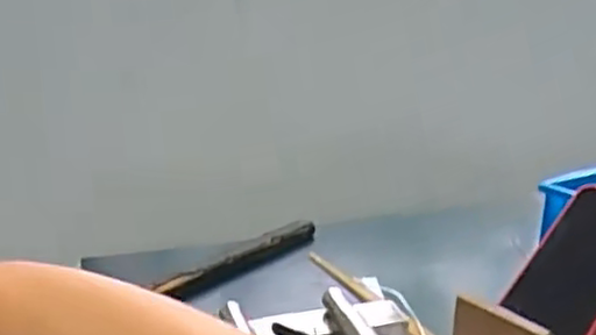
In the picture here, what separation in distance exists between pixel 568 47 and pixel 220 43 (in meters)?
0.69

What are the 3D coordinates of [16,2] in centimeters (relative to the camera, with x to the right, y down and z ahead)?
(-49.0, -28.7, 133.5)

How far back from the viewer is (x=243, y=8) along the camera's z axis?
4.466 feet

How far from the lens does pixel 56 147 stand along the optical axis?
1722 millimetres

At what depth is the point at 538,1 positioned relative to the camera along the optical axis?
4.768 feet

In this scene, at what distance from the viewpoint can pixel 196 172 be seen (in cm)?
178.4

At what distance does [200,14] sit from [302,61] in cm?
27.1

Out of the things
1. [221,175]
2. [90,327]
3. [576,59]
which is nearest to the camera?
[90,327]

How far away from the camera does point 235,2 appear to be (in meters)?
1.32

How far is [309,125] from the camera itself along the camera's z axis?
5.490ft

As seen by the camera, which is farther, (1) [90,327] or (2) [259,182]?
(2) [259,182]

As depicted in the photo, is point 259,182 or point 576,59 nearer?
point 576,59

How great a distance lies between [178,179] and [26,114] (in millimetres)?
371

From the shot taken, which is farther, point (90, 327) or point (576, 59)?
point (576, 59)

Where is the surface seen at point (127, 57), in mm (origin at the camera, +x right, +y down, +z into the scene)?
(-327, -211, 1477)

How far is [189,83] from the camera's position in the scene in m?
1.56

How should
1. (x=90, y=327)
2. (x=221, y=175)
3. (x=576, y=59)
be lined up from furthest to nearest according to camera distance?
(x=221, y=175) > (x=576, y=59) > (x=90, y=327)

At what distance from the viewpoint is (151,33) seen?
1.39 metres

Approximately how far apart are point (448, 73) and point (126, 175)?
30.19 inches

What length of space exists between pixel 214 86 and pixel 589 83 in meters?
0.77

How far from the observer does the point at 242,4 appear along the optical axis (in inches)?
52.86

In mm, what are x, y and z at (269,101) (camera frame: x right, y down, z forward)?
(-61, -138, 1629)

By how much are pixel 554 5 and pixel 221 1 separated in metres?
0.63
